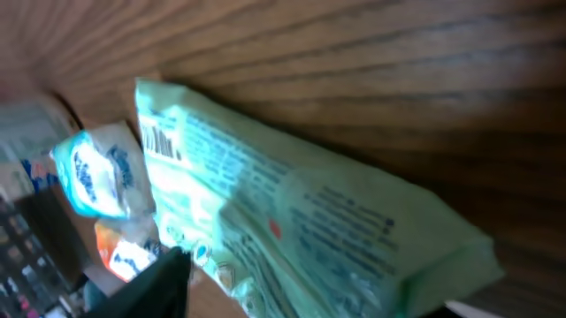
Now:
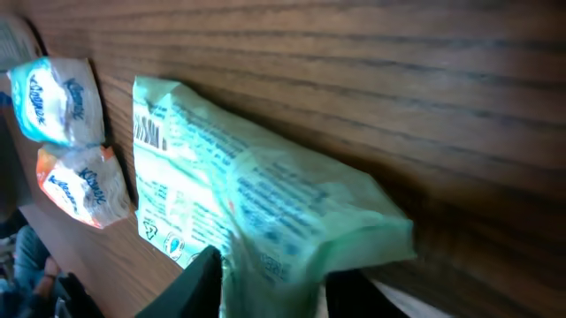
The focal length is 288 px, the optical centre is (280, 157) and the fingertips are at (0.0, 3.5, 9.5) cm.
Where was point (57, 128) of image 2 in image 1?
[111, 202]
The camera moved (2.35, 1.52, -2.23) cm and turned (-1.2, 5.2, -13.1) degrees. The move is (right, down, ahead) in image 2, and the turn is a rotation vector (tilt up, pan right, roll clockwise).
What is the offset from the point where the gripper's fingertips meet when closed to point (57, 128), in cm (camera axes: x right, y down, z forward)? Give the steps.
Same point in image 1: (111, 202)
Lens distortion: small
Corrected for the turn = (111, 202) rotated by (1.2, -5.2, 13.1) degrees = (69, 154)
Shift in y = 154 − 128 = 26 px
Pixels from centre = 154 − 157 = -3 px
Depth = (focal length × move down − pixels from centre × move ahead) ÷ shift = (288 × 1.52 − (-3) × (-2.23)) ÷ 26 = (437.76 − 6.69) ÷ 26 = 431.07 ÷ 26 = 16.6 cm
Right of the camera = (x − centre x) × depth ÷ focal length = (57 − 280) × 16.6 ÷ 288 = -12.9 cm
Down from the camera = (y − centre y) × depth ÷ focal length = (128 − 157) × 16.6 ÷ 288 = -1.7 cm
From the fingertips = (right, down, depth) − fingertips = (-12.9, -1.7, 16.6) − (0.0, 3.5, 9.5) = (-12.9, -5.2, 7.1) cm
Between the fingers? no
